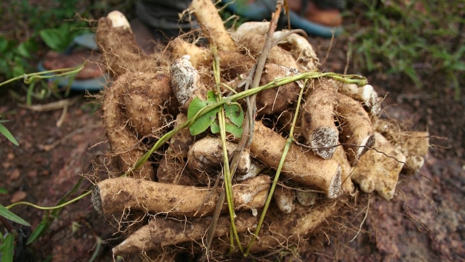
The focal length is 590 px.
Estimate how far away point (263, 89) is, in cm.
71.6
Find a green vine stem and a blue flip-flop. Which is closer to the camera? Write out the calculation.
Green vine stem: at (224, 153), depth ≈ 68.2 cm
Blue flip-flop: at (83, 82), depth ≈ 116.5 cm
Compare the depths: 68.2 < 116.5
Answer: green vine stem
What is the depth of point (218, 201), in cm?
69.7
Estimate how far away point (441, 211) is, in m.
0.945
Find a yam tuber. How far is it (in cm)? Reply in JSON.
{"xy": [174, 196], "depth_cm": 71.2}
